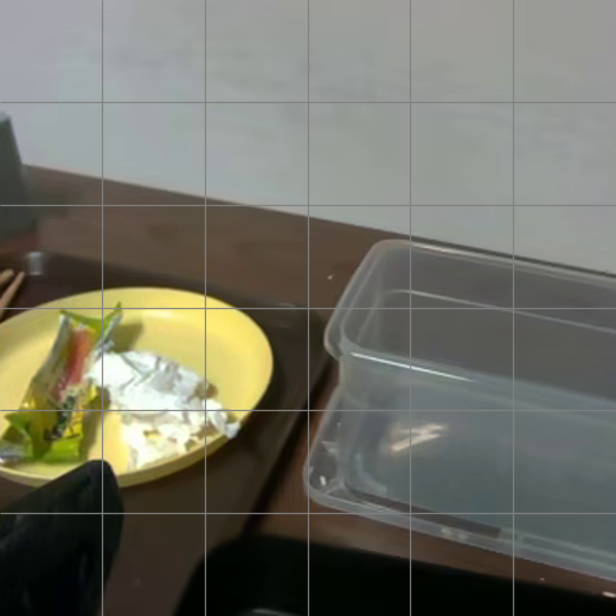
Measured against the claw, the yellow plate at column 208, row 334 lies left.
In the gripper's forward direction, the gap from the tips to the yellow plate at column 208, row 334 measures 0.289 m.
